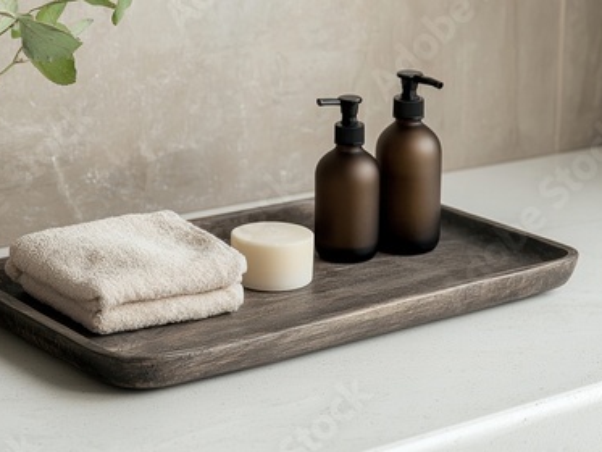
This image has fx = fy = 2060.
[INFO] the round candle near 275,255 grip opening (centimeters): 7.9
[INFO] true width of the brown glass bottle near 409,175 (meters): 0.056
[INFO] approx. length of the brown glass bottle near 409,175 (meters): 0.176
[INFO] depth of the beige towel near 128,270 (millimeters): 1790
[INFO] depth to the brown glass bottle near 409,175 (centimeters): 198.9
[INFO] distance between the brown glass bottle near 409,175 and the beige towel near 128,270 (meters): 0.340
